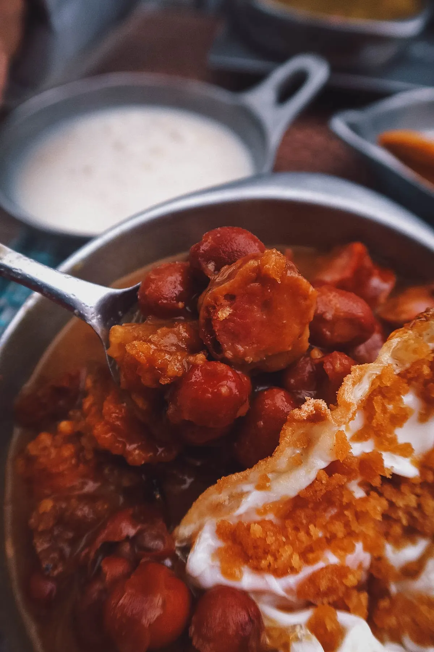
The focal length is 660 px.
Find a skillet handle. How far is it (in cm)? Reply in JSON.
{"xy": [292, 105], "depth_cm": 24.6}
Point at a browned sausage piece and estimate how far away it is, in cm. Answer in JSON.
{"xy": [258, 313], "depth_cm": 15.1}
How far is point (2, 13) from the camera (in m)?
0.267
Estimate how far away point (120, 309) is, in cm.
17.7
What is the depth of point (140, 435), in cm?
16.0
